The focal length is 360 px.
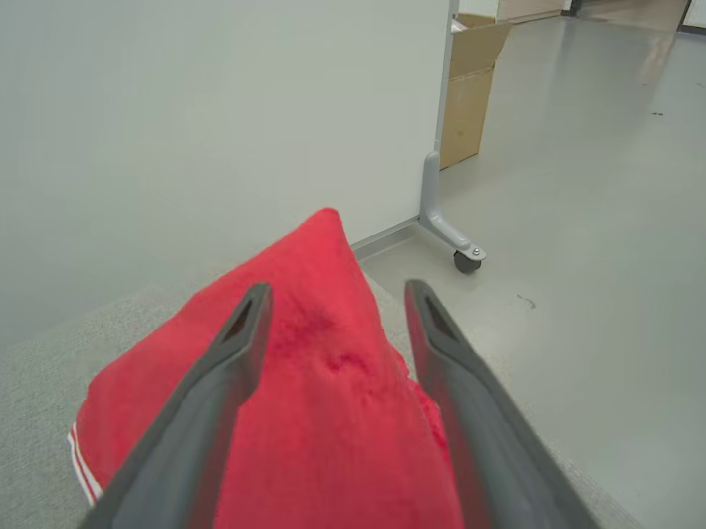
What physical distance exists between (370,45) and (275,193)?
12.33 inches

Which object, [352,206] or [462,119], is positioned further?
[462,119]

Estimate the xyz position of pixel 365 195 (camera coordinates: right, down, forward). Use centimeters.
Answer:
(2.7, -15.9, 83.3)

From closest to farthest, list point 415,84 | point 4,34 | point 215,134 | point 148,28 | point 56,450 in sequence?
point 56,450 → point 4,34 → point 148,28 → point 215,134 → point 415,84

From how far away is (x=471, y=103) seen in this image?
1.264m

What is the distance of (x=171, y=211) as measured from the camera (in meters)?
0.588

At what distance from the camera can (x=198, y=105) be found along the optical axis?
52.7 cm

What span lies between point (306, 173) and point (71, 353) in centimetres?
50.8

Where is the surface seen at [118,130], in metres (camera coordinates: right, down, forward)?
(-0.333, -0.191, 0.481)

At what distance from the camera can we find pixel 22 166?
1.426 feet

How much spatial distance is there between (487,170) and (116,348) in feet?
4.210

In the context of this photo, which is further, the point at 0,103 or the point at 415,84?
the point at 415,84

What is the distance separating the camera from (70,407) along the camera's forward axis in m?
0.253

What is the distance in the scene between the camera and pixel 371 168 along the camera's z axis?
0.798 m

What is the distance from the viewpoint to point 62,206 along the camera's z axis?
1.596 ft

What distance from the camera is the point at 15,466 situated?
0.217m

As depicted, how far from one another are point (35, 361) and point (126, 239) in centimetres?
31.7

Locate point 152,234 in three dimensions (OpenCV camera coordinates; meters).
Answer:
(-0.342, -0.050, 0.588)

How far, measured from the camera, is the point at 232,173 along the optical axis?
0.616 metres

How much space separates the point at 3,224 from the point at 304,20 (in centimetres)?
53.4

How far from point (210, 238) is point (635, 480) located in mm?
760

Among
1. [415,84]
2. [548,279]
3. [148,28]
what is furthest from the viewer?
[548,279]

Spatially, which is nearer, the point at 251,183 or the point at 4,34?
the point at 4,34
